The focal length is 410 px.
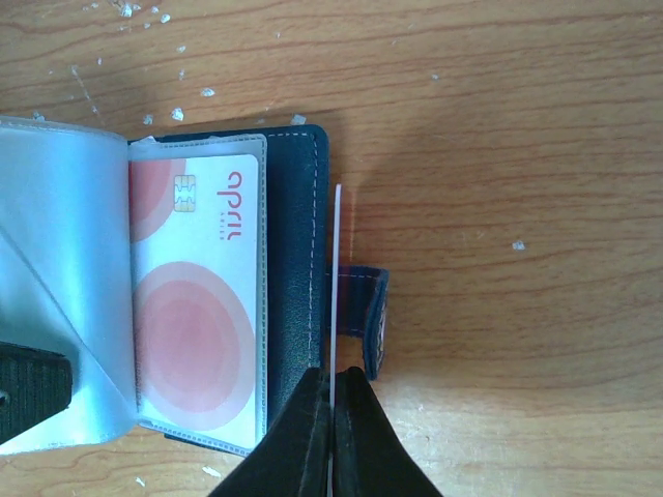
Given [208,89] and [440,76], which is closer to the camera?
[440,76]

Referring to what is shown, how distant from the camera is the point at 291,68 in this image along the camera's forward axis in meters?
0.13

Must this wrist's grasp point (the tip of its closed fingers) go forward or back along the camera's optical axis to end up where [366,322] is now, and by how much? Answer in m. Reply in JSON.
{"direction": "forward", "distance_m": 0.020}

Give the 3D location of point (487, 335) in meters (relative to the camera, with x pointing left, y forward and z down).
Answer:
(-0.045, 0.116, 0.026)

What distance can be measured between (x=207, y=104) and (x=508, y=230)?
0.10 m

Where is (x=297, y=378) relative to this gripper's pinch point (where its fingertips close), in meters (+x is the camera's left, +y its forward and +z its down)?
(0.011, 0.021, 0.005)

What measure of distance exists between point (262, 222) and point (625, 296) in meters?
0.10

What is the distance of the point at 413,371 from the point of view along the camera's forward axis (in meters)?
0.12

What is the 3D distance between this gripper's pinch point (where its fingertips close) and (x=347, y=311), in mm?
27

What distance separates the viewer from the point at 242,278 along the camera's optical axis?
0.384 feet

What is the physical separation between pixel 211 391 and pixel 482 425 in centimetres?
8.1

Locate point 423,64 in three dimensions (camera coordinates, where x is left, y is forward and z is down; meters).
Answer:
(-0.027, 0.117, -0.053)

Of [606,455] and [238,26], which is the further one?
[238,26]

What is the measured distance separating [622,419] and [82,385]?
0.502ft

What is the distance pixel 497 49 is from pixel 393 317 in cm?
8.2

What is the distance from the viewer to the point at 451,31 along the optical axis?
114mm

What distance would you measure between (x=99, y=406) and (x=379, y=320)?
0.09 metres

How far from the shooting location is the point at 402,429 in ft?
0.41

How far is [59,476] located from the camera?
0.16 m

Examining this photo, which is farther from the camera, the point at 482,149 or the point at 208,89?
the point at 208,89

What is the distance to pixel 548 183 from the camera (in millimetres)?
109

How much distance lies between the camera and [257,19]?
0.13m

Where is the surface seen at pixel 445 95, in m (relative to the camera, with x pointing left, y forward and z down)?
(-0.033, 0.115, -0.043)

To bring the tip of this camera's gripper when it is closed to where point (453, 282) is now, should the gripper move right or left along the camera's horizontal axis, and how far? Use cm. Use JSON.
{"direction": "right", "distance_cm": 3.4}

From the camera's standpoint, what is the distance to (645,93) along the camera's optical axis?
10.2 cm
